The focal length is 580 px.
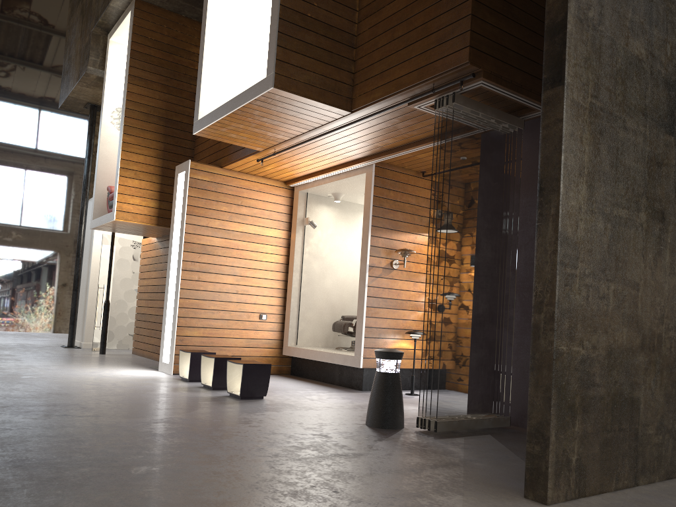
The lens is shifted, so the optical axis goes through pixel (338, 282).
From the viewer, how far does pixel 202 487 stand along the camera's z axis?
306cm

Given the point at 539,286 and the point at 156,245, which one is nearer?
the point at 539,286

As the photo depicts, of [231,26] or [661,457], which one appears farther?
[231,26]

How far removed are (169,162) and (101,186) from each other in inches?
64.5

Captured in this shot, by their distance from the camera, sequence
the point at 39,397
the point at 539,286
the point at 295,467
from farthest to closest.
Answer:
1. the point at 39,397
2. the point at 295,467
3. the point at 539,286

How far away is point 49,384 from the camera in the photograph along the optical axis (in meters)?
6.49

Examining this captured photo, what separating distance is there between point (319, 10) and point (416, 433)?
418 cm

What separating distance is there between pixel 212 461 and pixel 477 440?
7.59 ft

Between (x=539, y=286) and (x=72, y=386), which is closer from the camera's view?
(x=539, y=286)

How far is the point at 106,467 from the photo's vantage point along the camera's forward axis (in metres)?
3.32

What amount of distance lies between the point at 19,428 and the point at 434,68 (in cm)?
434

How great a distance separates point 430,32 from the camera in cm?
515

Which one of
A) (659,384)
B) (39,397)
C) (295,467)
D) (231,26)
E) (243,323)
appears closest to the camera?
(295,467)

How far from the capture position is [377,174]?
7785 millimetres

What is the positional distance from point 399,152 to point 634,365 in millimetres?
4185

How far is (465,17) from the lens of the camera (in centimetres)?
481

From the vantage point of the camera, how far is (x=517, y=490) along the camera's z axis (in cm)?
341

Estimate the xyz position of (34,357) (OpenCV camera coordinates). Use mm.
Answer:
(-4905, 1208, 9454)

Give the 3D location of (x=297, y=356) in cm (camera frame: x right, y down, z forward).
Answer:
(-61, 112, 885)

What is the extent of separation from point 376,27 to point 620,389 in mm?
4120

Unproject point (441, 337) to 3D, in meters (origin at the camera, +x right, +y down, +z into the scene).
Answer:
(0.89, 0.47, 5.02)

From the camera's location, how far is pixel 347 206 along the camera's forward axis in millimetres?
9813

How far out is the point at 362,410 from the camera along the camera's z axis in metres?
6.11
